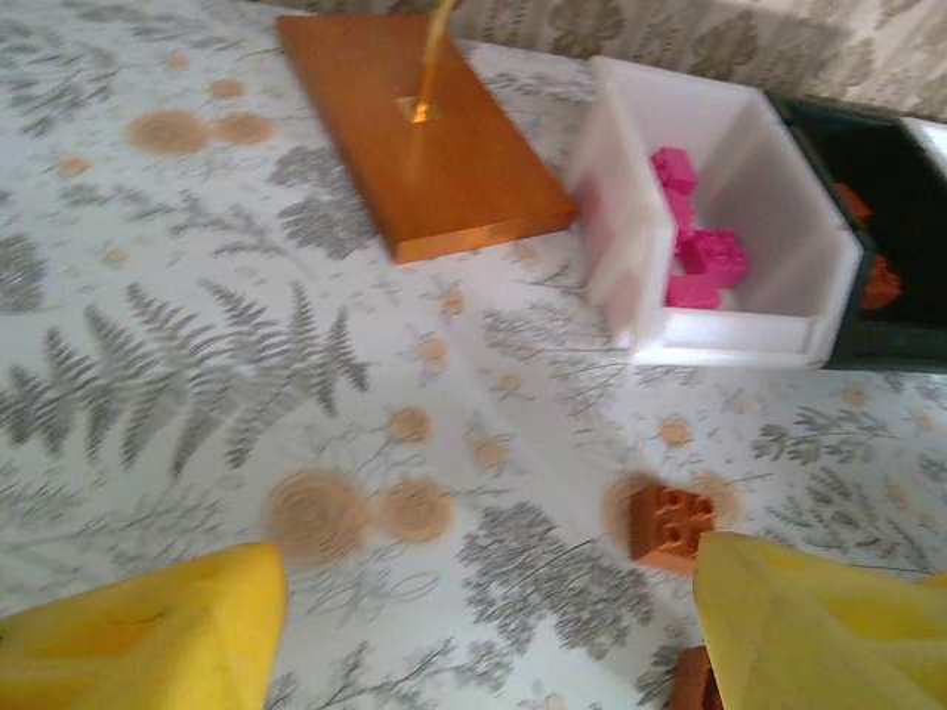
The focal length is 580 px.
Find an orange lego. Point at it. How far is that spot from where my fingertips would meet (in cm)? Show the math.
Where the fingertips would meet: pixel (489, 566), depth ≈ 9.4 cm
Orange lego: pixel (671, 525), depth ≈ 24.4 cm
Forward = object depth - fingertip depth = 24.4 - 9.4 = 15.0 cm
Right of the fingertips ≈ 8.0 cm
Down from the fingertips ≈ 3.8 cm
Total distance = √(forward² + right² + down²) = √(15.0² + 8.0² + 3.8²) = 17.4 cm
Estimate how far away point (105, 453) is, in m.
0.224
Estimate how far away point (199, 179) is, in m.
0.311
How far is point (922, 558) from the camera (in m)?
0.297
